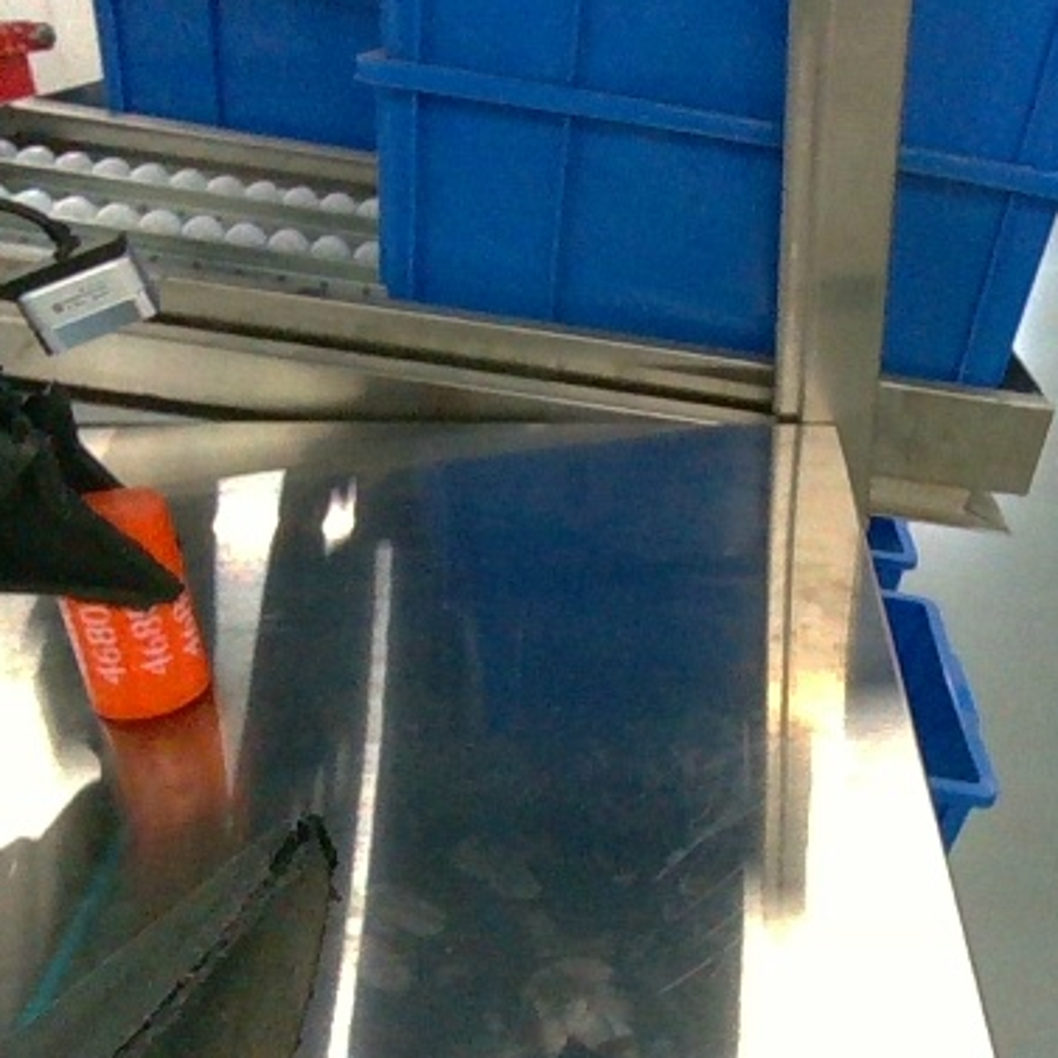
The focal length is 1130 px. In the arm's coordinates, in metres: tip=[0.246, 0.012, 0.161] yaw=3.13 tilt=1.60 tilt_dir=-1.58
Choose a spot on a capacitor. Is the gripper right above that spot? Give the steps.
Capacitor: pixel (138, 652)
Going straight down, the gripper lands: below the image
Error right in the image ≈ -0.223 m
Error up in the image ≈ 0.286 m
Image right, in the arm's axes = (cos(yaw), sin(yaw)) = (cos(3.13), sin(3.13)) = (-1.000, 0.012)
Image up, in the arm's axes = (-sin(yaw), cos(yaw)) = (-0.012, -1.000)
Move = error right × image right + error up × image up = -0.223 × (-1.000, 0.012) + 0.286 × (-0.012, -1.000) = (0.220, -0.289) m
Target = tip + move = (0.246, 0.012) + (0.220, -0.289) = (0.466, -0.277) m
Length of the move = √(0.220² + (-0.289)²) = 0.363 m
Lined up (within 0.02 m)? 0.363 ≥ 0.02, so no
